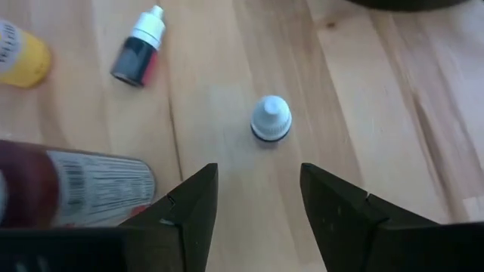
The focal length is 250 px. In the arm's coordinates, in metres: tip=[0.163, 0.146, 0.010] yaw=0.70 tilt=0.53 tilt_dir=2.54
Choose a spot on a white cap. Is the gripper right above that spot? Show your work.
White cap: at (271, 121)
Where the gripper would land: (267, 175)
Error right in the picture ~ 0.004 m
Error up in the picture ~ 0.022 m
Picture right, in the arm's axes = (cos(yaw), sin(yaw)) = (cos(0.70), sin(0.70)) = (0.765, 0.644)
Picture up, in the arm's axes = (-sin(yaw), cos(yaw)) = (-0.644, 0.765)
Move = error right * picture right + error up * picture up = 0.004 * (0.765, 0.644) + 0.022 * (-0.644, 0.765) = (-0.011, 0.019) m
Goal = tip + move = (0.163, 0.146) + (-0.011, 0.019) = (0.152, 0.165) m
Distance to move = sqrt((-0.011)**2 + 0.019**2) = 0.022 m
Lined up (within 0.02 m)? 0.022 >= 0.02, so no
